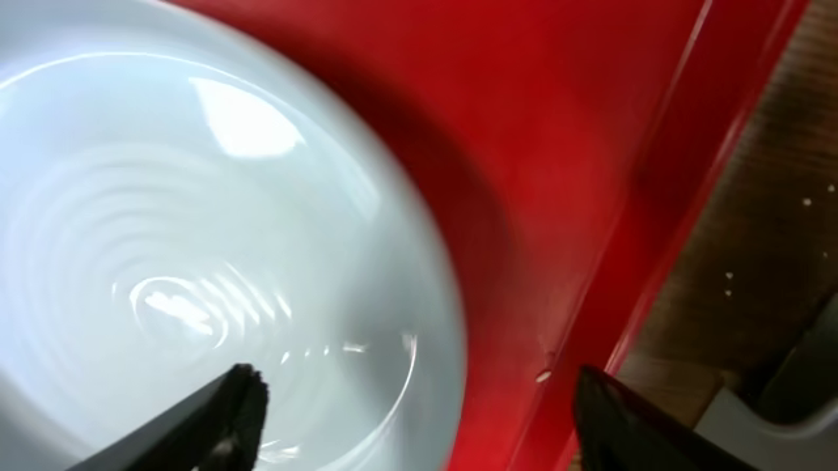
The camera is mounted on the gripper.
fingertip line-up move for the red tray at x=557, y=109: 4.2 cm to the right / 5.1 cm up
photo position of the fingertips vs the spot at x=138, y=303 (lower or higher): lower
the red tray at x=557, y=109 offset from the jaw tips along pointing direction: 5.9 cm
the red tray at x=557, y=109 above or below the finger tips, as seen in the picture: above
